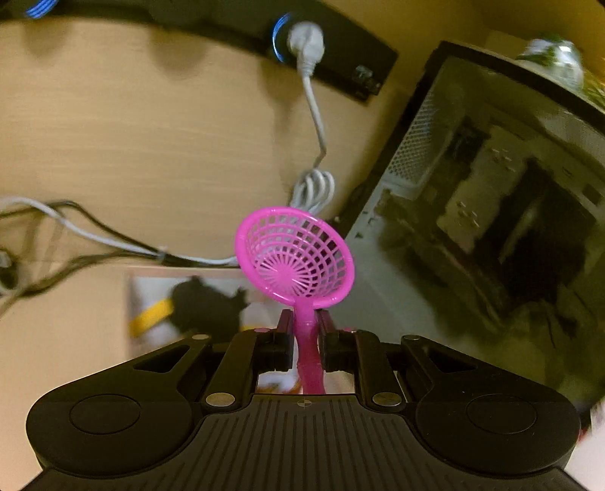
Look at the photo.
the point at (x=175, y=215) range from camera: 33 centimeters
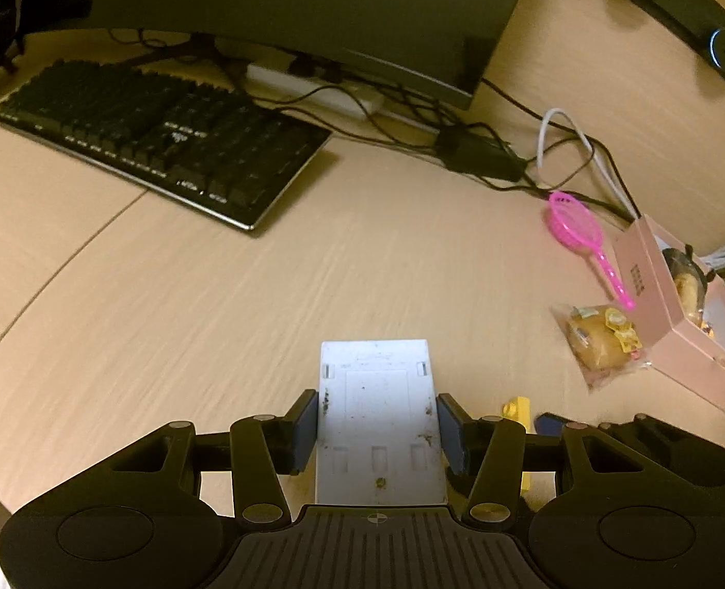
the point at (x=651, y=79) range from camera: 33 centimeters
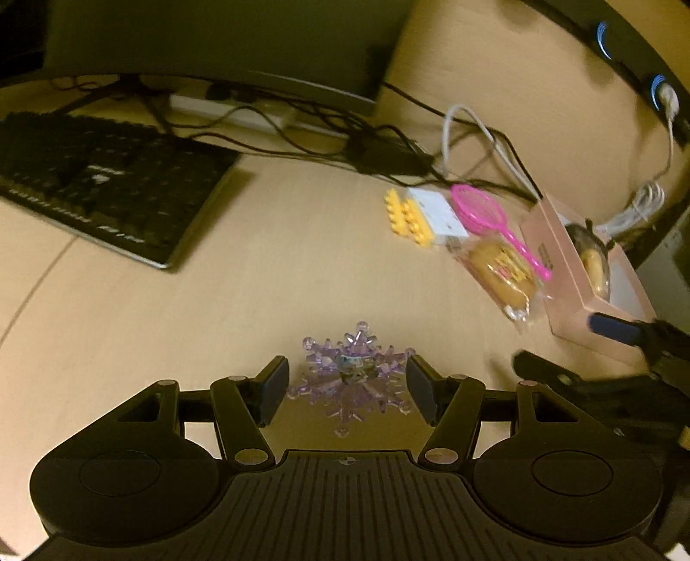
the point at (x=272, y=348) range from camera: 20 centimeters
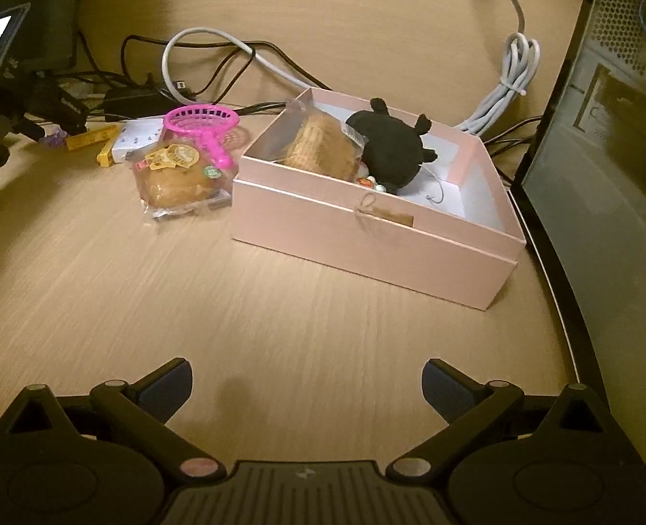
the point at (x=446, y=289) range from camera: 25 centimeters
